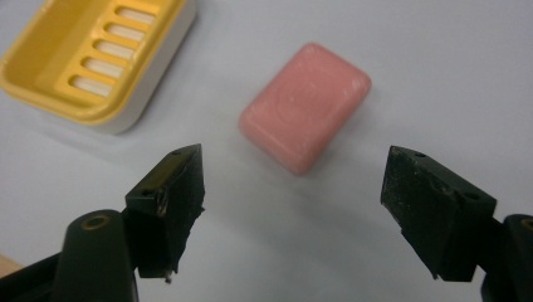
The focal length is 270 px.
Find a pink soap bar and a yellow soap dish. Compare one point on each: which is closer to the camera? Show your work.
Pink soap bar: at (293, 118), depth: about 16.3 cm
Yellow soap dish: at (83, 63), depth: about 20.5 cm
Compare the depths: 16.3 < 20.5
Answer: pink soap bar
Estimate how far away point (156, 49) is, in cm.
18.4
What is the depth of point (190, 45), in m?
0.219
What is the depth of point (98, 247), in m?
0.060
